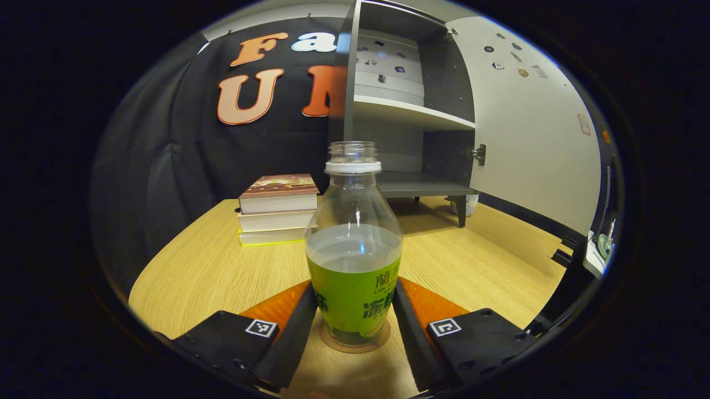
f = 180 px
Prompt: the depth at the light wood-grain table seen at column 211, row 271? Use meters.
Response: 0.22

Prompt: distance camera point column 491, row 216
Use meters.
Response: 0.51

Prompt: Does point column 239, row 295 or point column 285, row 151 sit farther from the camera?
Response: point column 285, row 151

Prompt: Work out how far point column 232, row 110 is from the camera's viewpoint. Use meters.
Response: 0.55

